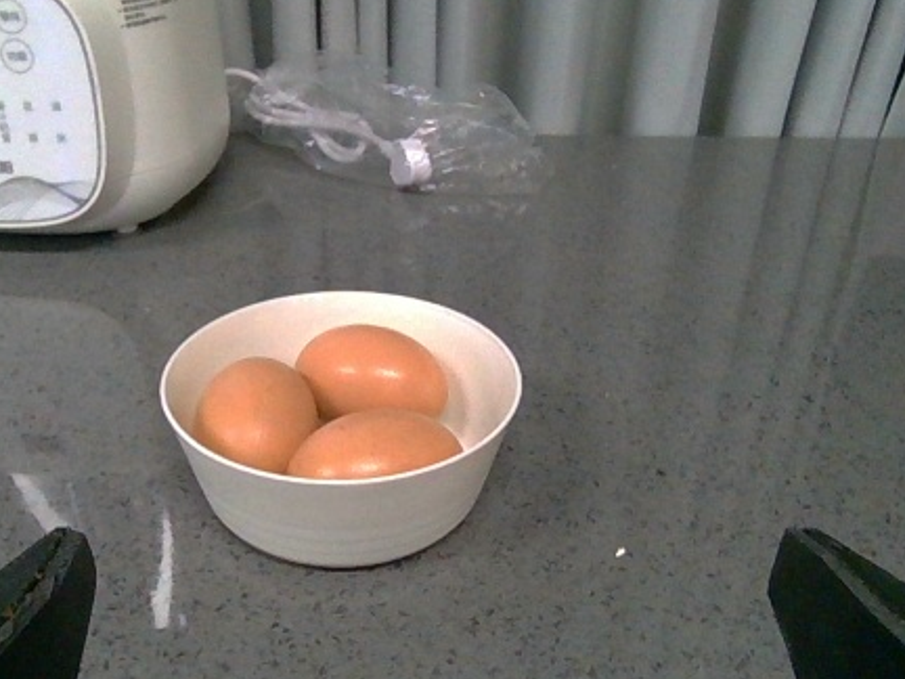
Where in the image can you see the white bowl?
[338, 512]
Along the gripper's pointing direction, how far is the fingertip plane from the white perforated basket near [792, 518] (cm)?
This image doesn't seem to have a white perforated basket in it.
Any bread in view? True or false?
False
